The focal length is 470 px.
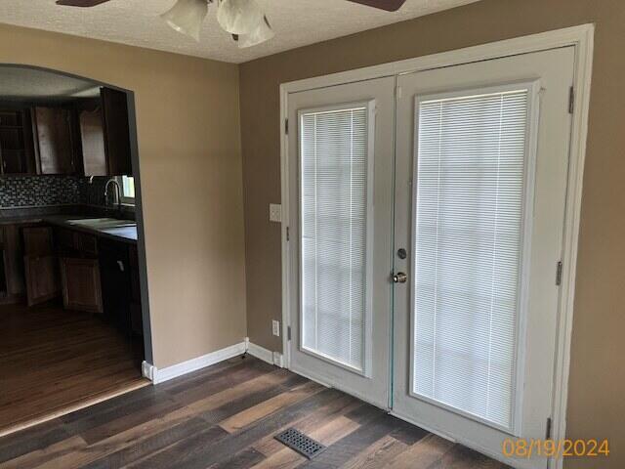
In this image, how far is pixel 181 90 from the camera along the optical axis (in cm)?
330

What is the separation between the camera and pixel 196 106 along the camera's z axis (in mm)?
3385

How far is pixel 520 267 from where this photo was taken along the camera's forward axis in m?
2.21

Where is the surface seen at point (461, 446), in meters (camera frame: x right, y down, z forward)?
(0.81, 1.15, 2.55)

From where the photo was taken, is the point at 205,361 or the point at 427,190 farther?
the point at 205,361

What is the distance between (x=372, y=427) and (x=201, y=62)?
270 cm

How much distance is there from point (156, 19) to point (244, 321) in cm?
233

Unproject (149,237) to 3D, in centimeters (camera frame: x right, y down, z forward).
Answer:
(-111, 2, 323)

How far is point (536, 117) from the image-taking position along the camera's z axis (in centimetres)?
209

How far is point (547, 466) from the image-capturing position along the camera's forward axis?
7.38 ft

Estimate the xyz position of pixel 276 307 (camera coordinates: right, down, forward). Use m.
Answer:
(-0.27, 0.55, 3.56)

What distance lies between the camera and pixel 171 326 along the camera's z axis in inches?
135

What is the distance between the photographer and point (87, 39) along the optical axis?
2.84m

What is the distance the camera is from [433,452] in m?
2.50

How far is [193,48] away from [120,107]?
38.1 inches

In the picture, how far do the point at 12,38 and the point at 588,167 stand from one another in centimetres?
297

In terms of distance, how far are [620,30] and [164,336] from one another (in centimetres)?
315

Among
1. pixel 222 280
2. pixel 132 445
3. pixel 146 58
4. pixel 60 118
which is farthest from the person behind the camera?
pixel 60 118

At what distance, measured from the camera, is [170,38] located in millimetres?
2867

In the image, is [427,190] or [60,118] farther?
[60,118]

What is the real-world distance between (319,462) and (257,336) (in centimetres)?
147

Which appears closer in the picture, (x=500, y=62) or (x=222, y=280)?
(x=500, y=62)

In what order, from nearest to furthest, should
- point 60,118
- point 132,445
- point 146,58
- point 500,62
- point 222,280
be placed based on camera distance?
point 500,62 → point 132,445 → point 146,58 → point 222,280 → point 60,118
